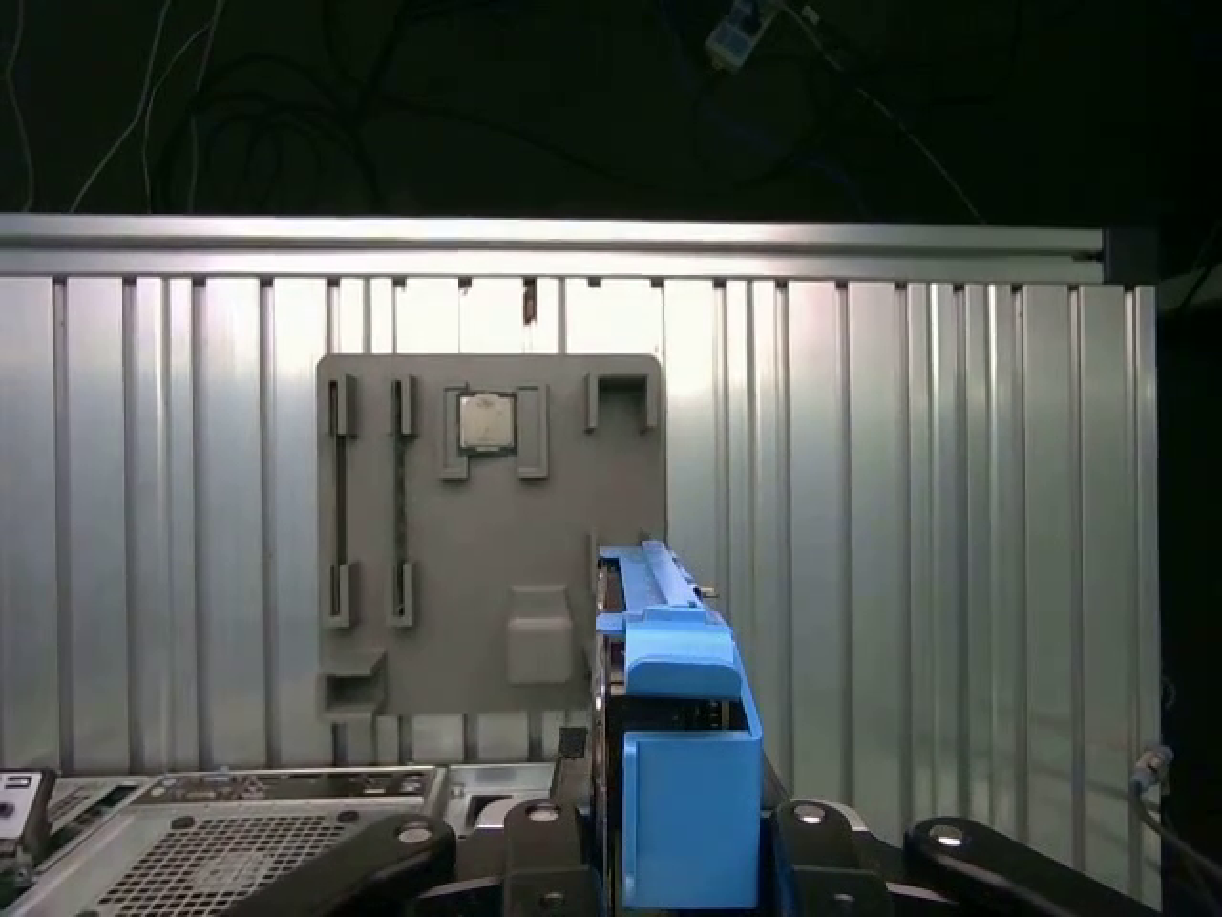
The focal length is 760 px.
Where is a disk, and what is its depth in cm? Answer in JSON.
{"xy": [678, 726], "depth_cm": 11.3}
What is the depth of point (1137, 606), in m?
0.505
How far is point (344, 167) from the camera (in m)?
1.276
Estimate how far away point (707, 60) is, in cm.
132.2
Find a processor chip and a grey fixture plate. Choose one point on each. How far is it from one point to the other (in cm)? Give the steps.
Processor chip: at (487, 423), depth ≈ 44.9 cm
Grey fixture plate: at (430, 633), depth ≈ 45.4 cm
Gap in the image plane ≈ 13.1 cm
Depth gap = 45.4 − 44.9 = 0.5 cm
Total distance = √(gap in the image plane² + depth gap²) = √(13.1² + 0.5²) = 13.1 cm
